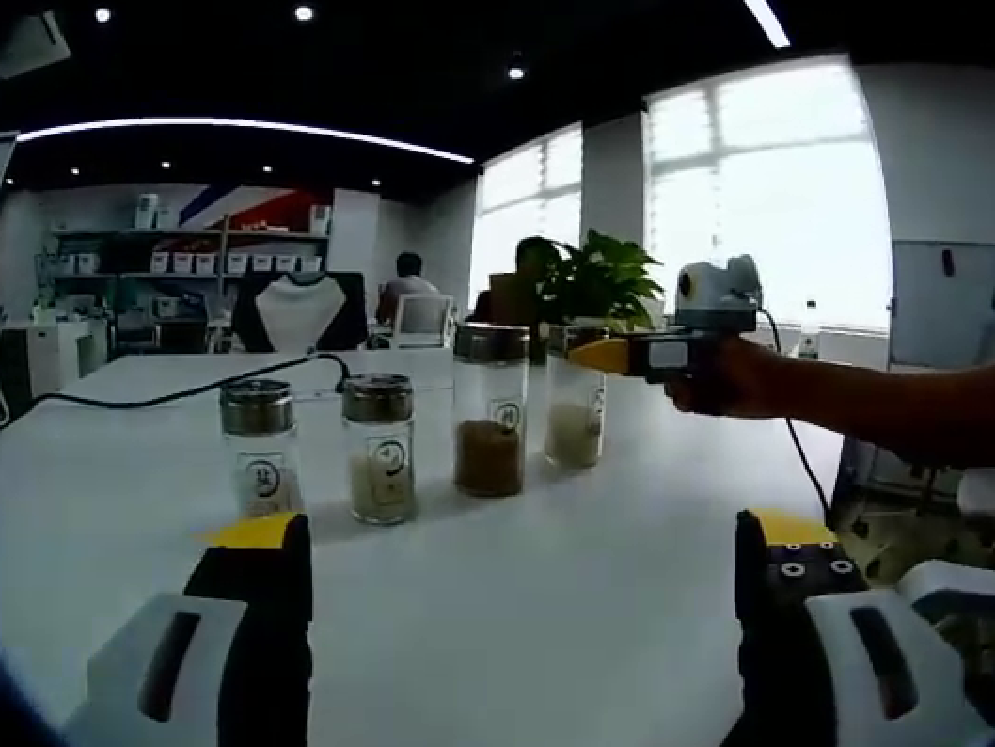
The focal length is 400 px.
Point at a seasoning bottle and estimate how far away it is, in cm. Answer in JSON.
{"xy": [489, 350], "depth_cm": 26.1}
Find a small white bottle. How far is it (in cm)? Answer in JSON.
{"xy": [807, 341], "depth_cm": 91.5}
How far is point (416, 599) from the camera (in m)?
0.15
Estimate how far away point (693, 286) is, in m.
0.34
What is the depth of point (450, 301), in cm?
282.8
